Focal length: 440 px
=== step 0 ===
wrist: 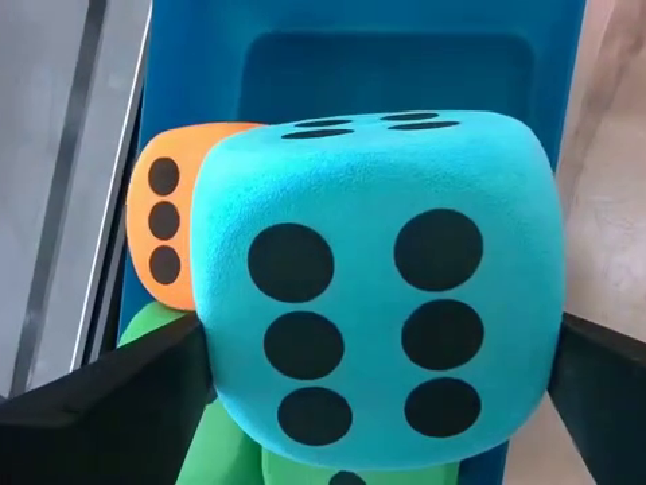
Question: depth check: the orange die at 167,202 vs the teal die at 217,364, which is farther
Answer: Farther: the orange die

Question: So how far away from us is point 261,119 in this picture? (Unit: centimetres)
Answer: It's about 26.2 centimetres away.

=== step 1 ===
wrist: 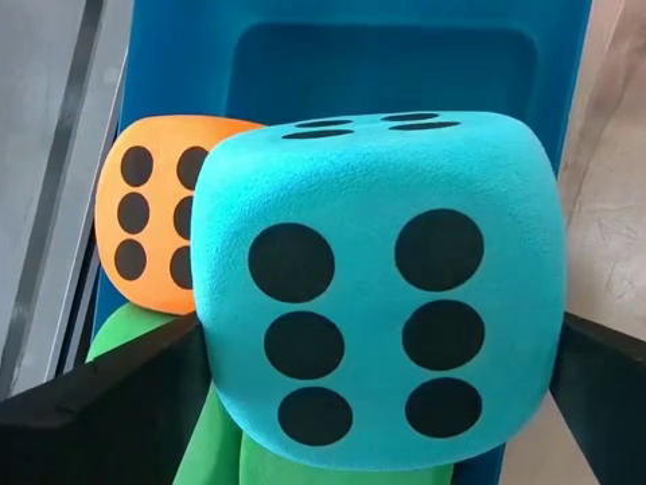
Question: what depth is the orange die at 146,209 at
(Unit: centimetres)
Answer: Approximately 17.6 centimetres.

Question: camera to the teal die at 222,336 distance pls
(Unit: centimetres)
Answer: The camera is 9.3 centimetres from the teal die at 222,336.

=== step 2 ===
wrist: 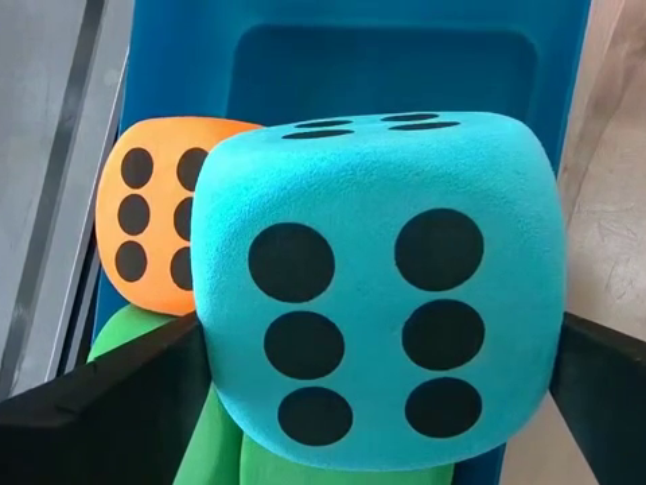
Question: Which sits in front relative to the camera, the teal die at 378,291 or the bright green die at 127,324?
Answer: Looks like the teal die.

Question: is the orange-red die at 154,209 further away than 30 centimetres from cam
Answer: Nope.

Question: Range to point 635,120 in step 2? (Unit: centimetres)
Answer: 18.8 centimetres from the camera.

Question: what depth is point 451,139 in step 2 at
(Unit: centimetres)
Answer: The depth is 8.2 centimetres.

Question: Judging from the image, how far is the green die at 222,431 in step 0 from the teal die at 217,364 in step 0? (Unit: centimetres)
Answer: Around 10.0 centimetres, point to point.

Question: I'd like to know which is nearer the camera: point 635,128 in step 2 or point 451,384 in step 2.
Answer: Looks like point 451,384 in step 2.

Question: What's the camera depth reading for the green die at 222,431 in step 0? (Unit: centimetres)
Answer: 18.0 centimetres.

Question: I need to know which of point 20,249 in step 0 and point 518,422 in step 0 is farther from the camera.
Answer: Point 20,249 in step 0 is further.

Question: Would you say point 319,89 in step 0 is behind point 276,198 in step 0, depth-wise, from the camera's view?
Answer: Yep.

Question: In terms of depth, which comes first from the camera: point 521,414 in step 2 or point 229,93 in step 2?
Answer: It's point 521,414 in step 2.

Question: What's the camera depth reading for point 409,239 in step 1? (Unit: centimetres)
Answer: Roughly 8.4 centimetres.

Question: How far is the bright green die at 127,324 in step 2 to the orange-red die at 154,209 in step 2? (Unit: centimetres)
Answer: About 5.0 centimetres, straight-line.

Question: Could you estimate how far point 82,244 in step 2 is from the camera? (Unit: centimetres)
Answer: The depth is 28.1 centimetres.

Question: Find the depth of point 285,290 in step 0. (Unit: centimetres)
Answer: 8.9 centimetres, roughly.

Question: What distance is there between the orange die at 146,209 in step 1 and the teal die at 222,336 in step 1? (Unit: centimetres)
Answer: My estimate is 10.2 centimetres.

